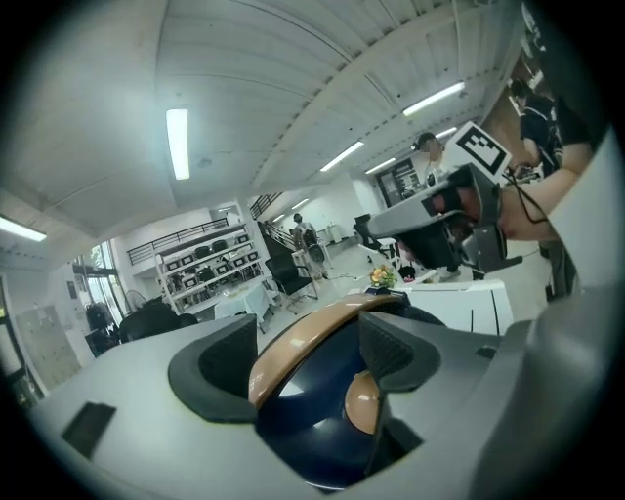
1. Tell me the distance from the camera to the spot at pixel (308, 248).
3.38 m
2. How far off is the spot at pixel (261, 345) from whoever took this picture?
1.72 m
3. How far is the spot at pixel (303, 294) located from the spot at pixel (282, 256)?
0.90 m
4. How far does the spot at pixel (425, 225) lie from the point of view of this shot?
0.13 m
